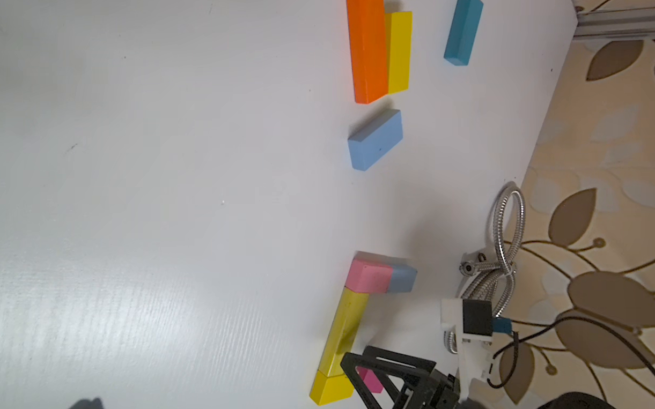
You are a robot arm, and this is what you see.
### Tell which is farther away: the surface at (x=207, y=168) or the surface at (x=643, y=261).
The surface at (x=643, y=261)

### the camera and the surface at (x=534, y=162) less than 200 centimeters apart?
Yep

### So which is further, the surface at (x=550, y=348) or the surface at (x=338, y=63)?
The surface at (x=550, y=348)

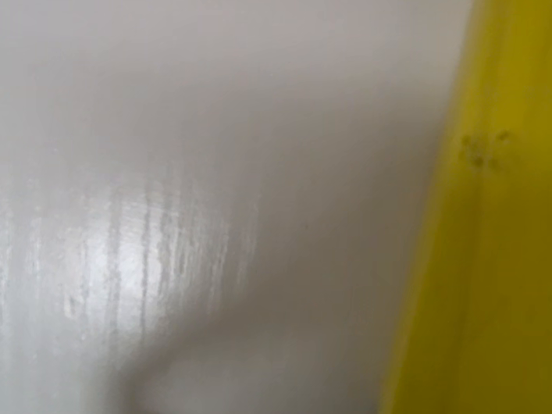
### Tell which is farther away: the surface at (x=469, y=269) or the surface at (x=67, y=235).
The surface at (x=67, y=235)

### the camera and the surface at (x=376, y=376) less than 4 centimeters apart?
Nope

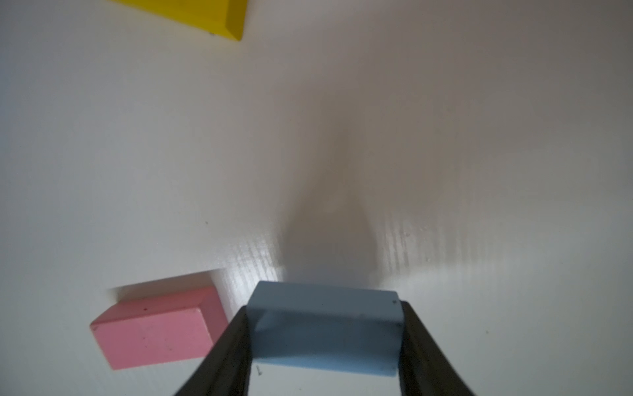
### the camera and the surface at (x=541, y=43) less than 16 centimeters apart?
Yep

